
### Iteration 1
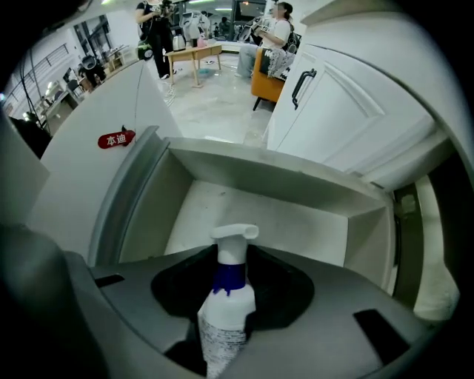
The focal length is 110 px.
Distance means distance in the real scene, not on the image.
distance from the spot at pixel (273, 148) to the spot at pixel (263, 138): 35.5 centimeters
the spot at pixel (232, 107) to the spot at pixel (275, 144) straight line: 82.4 centimeters
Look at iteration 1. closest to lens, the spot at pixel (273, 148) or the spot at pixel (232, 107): the spot at pixel (273, 148)

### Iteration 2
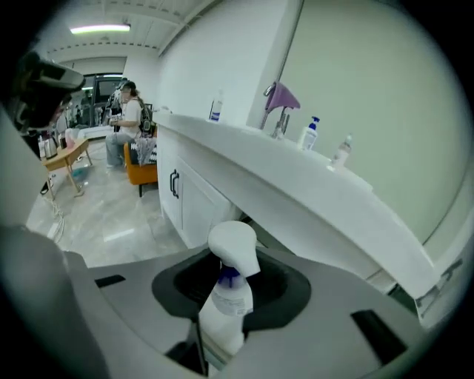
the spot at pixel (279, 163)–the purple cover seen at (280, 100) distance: 45.1 centimeters

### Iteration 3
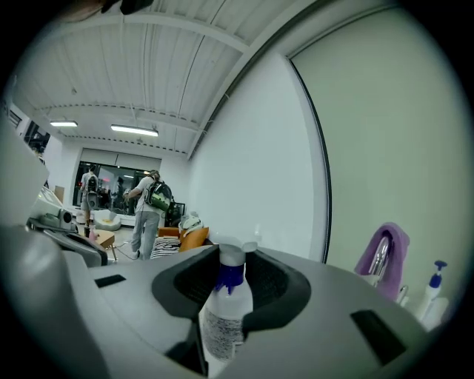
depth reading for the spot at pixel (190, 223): 151.7 centimeters
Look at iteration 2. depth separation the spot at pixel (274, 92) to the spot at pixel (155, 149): 46.5 centimeters

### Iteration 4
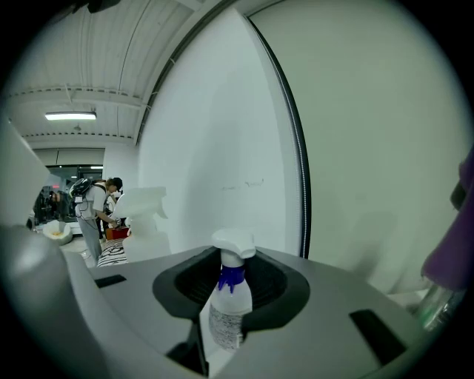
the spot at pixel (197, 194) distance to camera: 33.4 centimeters
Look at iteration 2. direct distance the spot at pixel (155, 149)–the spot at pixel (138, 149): 14.5 centimeters
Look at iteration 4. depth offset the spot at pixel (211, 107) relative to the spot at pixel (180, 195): -13.5 centimeters
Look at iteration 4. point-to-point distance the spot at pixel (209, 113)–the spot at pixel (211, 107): 2.1 centimeters
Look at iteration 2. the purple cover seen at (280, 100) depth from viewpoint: 37.1 centimeters
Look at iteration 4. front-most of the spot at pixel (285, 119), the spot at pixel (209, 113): the spot at pixel (285, 119)
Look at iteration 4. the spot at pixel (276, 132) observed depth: 17.2 centimeters
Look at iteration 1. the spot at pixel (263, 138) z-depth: 77.6 centimeters
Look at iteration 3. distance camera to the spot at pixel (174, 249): 137.3 centimeters
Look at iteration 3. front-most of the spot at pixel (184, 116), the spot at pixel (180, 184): the spot at pixel (184, 116)
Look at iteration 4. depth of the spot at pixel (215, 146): 27.5 centimeters
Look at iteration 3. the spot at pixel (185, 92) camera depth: 141.4 centimeters
